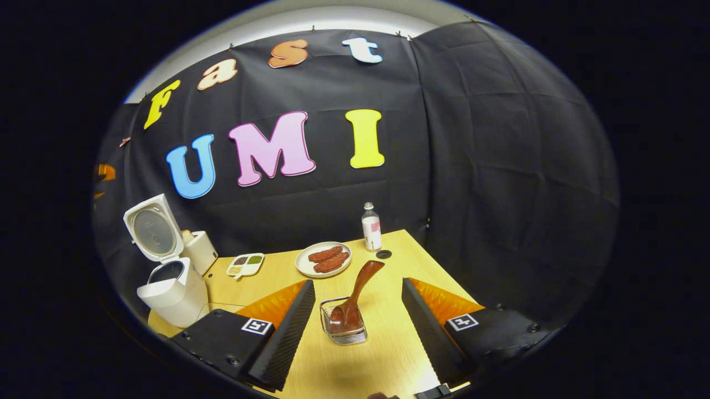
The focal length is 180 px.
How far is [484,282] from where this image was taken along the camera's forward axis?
64.3cm

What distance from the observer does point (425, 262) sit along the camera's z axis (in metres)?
0.498

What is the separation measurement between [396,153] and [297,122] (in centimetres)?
49.6

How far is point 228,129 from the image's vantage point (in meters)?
0.567

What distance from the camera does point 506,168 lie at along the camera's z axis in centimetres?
52.3

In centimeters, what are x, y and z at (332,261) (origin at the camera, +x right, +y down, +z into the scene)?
(-8.1, 22.0, 56.2)

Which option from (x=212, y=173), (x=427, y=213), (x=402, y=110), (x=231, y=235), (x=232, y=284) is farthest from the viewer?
(x=427, y=213)

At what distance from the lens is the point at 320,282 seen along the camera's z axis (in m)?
0.480

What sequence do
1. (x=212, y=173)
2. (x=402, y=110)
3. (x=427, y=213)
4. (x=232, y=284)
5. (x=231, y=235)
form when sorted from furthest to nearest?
(x=427, y=213) > (x=402, y=110) > (x=231, y=235) > (x=212, y=173) > (x=232, y=284)

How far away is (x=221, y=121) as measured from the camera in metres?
0.540

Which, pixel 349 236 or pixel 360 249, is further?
pixel 349 236

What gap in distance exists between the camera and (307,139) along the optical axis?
0.692 m

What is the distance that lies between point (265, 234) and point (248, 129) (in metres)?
0.542

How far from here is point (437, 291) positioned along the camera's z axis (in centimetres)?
10.4

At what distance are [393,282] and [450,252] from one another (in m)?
0.582

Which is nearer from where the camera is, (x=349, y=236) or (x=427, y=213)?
(x=349, y=236)

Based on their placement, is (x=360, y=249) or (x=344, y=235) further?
(x=344, y=235)

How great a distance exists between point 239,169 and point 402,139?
77.9cm

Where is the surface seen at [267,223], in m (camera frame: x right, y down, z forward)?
(-0.407, 0.099, 0.731)

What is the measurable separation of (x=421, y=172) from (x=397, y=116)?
0.357m

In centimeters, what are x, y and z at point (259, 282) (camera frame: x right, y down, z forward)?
(-33.0, 30.4, 48.0)

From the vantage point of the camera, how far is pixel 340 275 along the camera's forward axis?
50.8 cm

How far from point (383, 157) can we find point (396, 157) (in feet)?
0.237
